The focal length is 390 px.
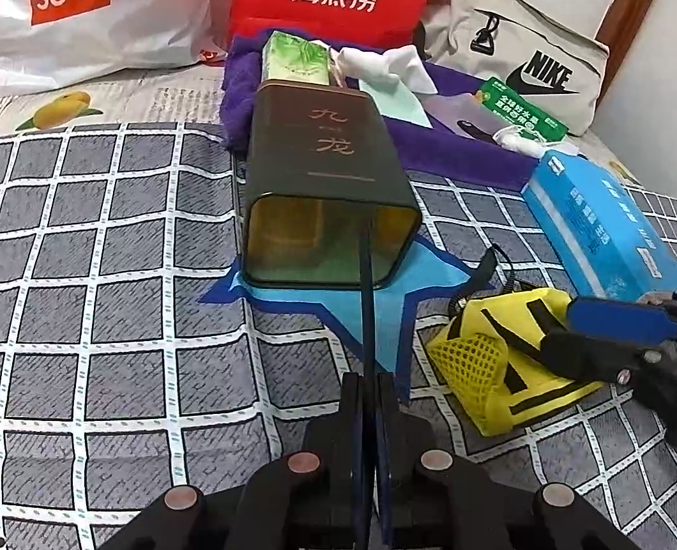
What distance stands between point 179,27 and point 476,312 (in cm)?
37.5

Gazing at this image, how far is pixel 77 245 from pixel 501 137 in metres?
0.384

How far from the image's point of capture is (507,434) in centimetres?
16.9

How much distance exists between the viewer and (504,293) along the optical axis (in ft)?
0.771

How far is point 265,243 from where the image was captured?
7.07 inches

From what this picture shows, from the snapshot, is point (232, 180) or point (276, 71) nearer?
point (232, 180)

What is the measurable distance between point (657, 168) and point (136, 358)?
0.859 m

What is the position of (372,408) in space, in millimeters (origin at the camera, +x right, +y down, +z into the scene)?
(9, 37, 104)

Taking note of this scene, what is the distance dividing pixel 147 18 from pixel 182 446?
35.7 centimetres

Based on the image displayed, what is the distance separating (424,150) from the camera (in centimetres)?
28.9

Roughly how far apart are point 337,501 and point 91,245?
191mm

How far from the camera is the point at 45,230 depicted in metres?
0.186

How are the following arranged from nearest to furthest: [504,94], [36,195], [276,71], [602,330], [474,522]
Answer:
[474,522] < [602,330] < [36,195] < [276,71] < [504,94]

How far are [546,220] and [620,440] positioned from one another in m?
0.189

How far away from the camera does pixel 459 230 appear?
0.265m

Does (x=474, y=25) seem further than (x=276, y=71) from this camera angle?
Yes

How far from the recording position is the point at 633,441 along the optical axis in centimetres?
17.9

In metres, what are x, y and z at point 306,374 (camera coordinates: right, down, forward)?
(-0.015, 0.045, 0.174)

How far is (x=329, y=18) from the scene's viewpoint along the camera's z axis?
15.17 inches

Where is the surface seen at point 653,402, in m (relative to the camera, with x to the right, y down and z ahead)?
(0.109, 0.044, 0.099)

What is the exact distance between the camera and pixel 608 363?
12.0cm

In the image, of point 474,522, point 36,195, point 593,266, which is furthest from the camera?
point 593,266

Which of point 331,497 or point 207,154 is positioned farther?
point 207,154
